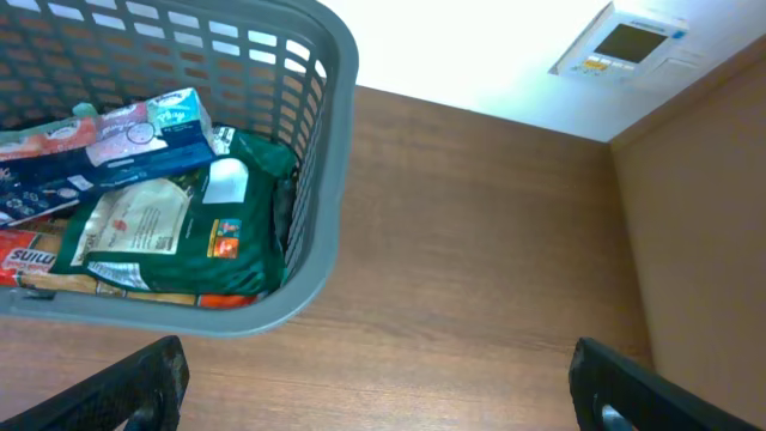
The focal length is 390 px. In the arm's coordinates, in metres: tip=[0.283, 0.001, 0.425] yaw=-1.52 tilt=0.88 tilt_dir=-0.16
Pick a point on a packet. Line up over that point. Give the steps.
Packet: at (132, 145)
Spot straight below the gripper: (293, 384)
Error right in the picture ≈ -0.191 m
Error up in the picture ≈ 0.217 m
Picture right, in the arm's axes = (cos(yaw), sin(yaw)) = (cos(-1.52), sin(-1.52)) = (0.051, -0.999)
Picture up, in the arm's axes = (-sin(yaw), cos(yaw)) = (0.999, 0.051)
Move = error right × picture right + error up × picture up = -0.191 × (0.051, -0.999) + 0.217 × (0.999, 0.051) = (0.207, 0.202) m
New position = tip + move = (0.283, 0.001) + (0.207, 0.202) = (0.490, 0.203) m
Length of the move = √(0.207² + 0.202²) = 0.289 m
Lined up to begin with (within 0.02 m)? 0.289 ≥ 0.02, so no
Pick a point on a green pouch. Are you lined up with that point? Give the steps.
Green pouch: at (174, 234)
Spot straight below the gripper: (293, 384)
Error right in the picture ≈ -0.140 m
Error up in the picture ≈ 0.136 m
Picture right, in the arm's axes = (cos(yaw), sin(yaw)) = (cos(-1.52), sin(-1.52)) = (0.051, -0.999)
Picture up, in the arm's axes = (-sin(yaw), cos(yaw)) = (0.999, 0.051)
Move = error right × picture right + error up × picture up = -0.140 × (0.051, -0.999) + 0.136 × (0.999, 0.051) = (0.129, 0.147) m
New position = tip + move = (0.283, 0.001) + (0.129, 0.147) = (0.412, 0.148) m
Length of the move = √(0.129² + 0.147²) = 0.196 m
Lined up (within 0.02 m)? 0.196 ≥ 0.02, so no
